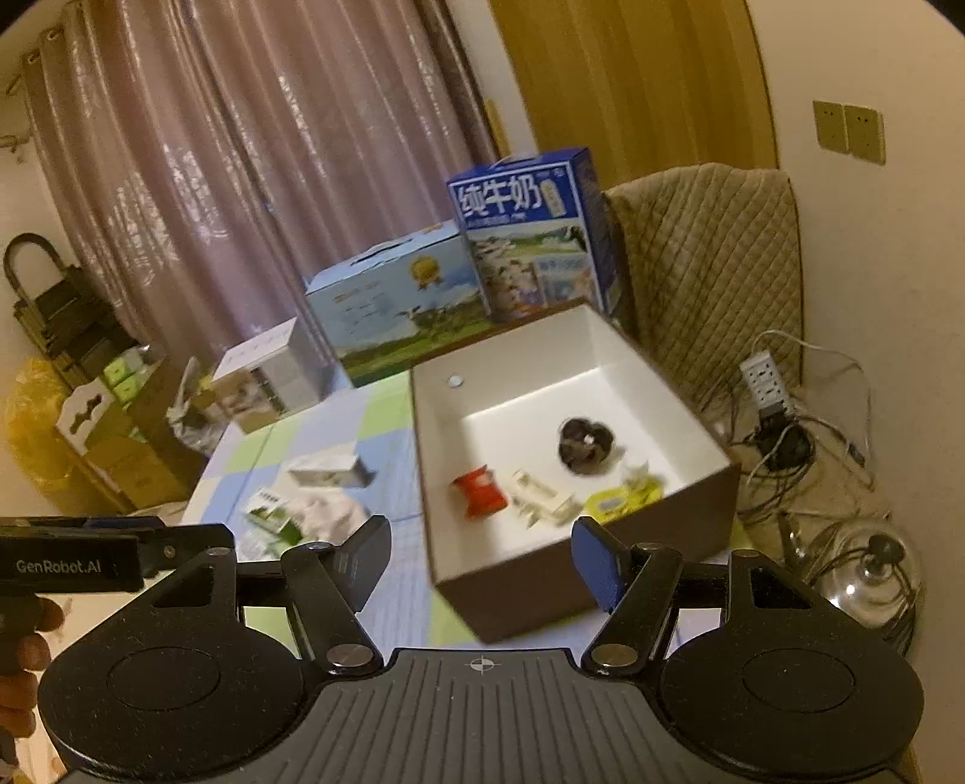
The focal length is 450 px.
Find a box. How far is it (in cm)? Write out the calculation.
Location: (407, 298)
Endpoints: (326, 337), (474, 267)
Span in the image = sqrt((474 - 326)^2 + (337 - 267)^2) = 164 px
Real span ≈ 27.4 cm
Distance = focal length * real span / span in the image = 450 * 27.4 / 164 = 75.2 cm
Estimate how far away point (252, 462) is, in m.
0.73
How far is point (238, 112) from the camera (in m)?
1.14
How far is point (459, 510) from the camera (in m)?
0.48
